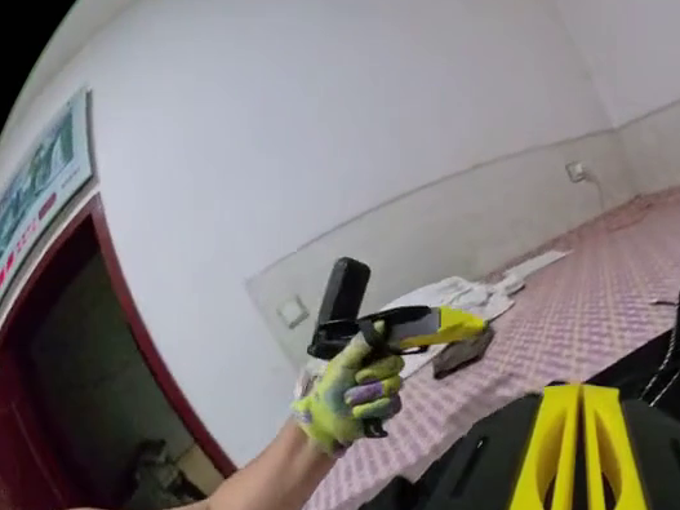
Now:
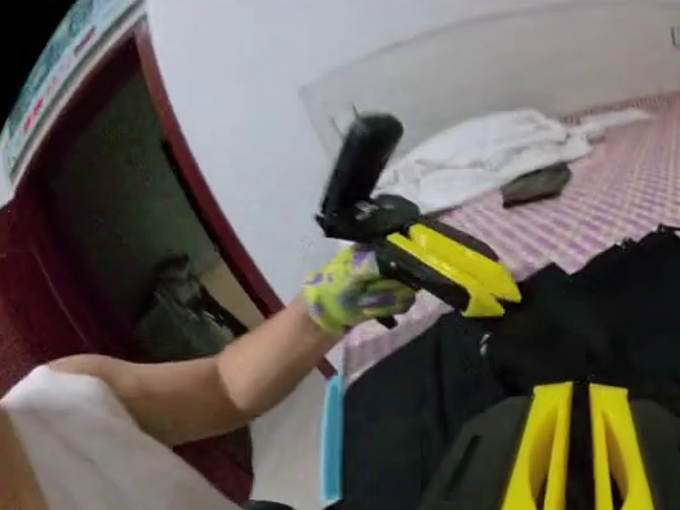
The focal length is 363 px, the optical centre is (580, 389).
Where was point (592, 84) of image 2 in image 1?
[508, 237]
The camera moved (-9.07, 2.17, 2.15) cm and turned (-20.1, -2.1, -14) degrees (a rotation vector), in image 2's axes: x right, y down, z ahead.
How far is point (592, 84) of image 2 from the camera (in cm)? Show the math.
In image 1: (508, 237)
Lens distortion: too large to triangulate
Estimated depth ≈ 117.7 cm
